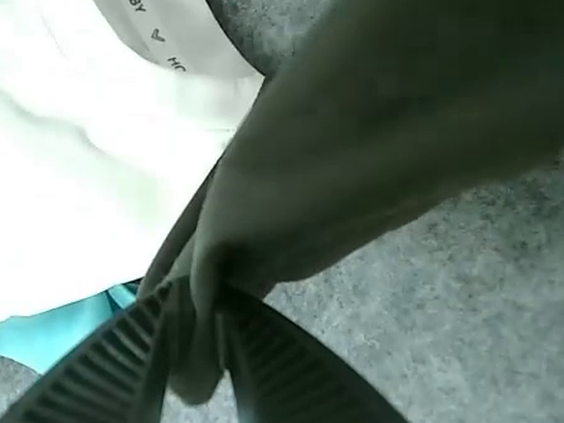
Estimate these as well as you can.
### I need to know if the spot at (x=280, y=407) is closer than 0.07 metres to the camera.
no

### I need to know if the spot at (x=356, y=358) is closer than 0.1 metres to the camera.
no

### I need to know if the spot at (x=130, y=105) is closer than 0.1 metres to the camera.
no

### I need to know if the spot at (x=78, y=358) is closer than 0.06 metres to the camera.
no

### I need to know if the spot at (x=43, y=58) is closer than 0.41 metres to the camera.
yes

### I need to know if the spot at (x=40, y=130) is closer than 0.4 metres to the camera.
yes

